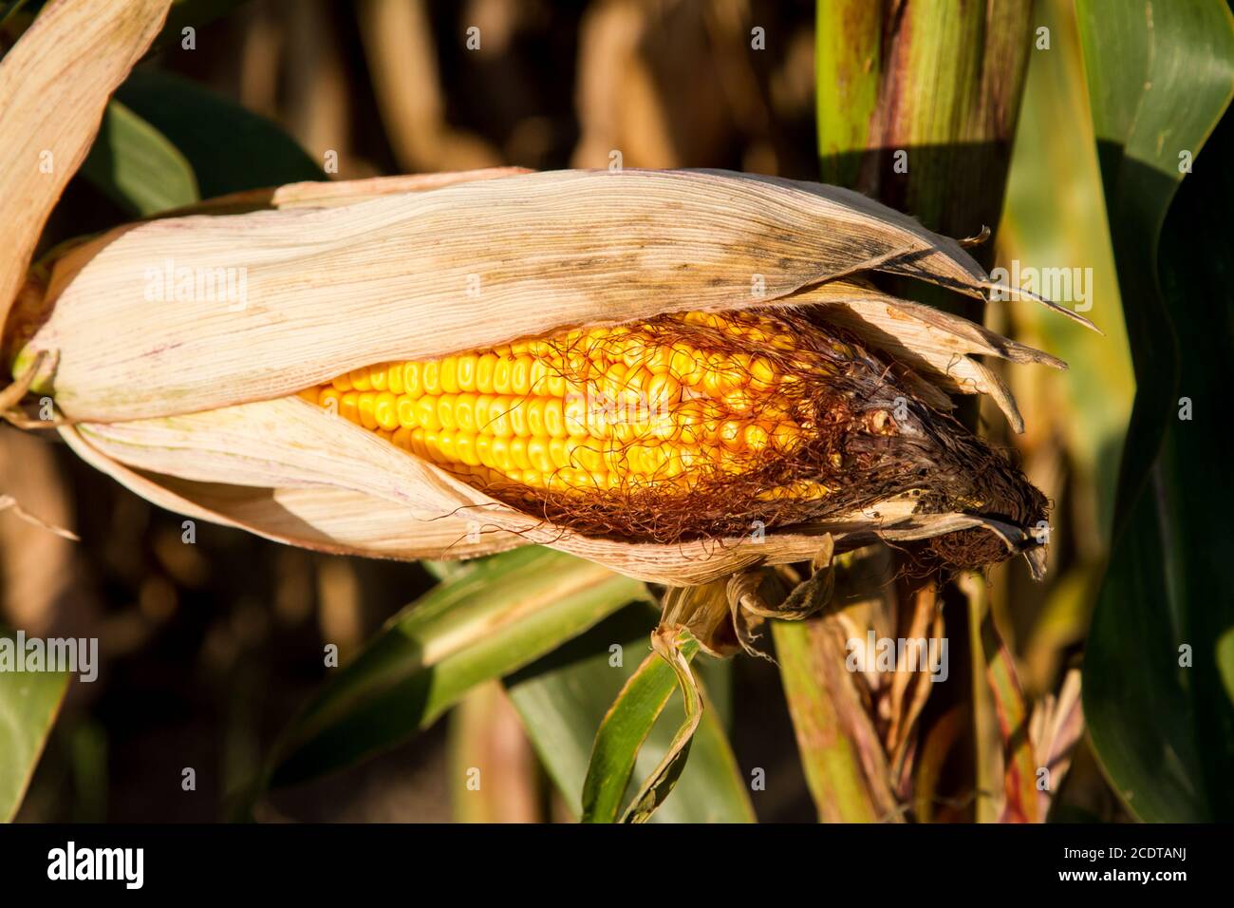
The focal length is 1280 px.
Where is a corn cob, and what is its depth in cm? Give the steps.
Pixel: (678, 426)
Edges: (301, 395), (1017, 476)
Span in pixels = √((1017 − 301)² + (476 − 395)²) = 721 px
Real span ≈ 15.2 cm
Depth = focal length × real span ÷ span in pixels = 1280 × 15.2 ÷ 721 = 27.0 cm
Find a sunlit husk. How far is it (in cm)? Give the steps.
Pixel: (422, 305)
Edges: (23, 365), (1044, 357)
Span in pixels = √((1044 − 23)² + (365 − 357)²) = 1021 px
Real span ≈ 22.4 cm
Depth = focal length × real span ÷ span in pixels = 1280 × 22.4 ÷ 1021 = 28.1 cm
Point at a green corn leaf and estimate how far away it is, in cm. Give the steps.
Pixel: (447, 653)
Edges: (270, 772), (595, 565)
Span in pixels = √((595 − 270)² + (772 − 565)²) = 385 px
Real span ≈ 11.0 cm
Depth = focal length × real span ÷ span in pixels = 1280 × 11.0 ÷ 385 = 36.6 cm
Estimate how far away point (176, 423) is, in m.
0.301
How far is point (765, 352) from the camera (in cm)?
26.7
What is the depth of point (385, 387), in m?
0.291
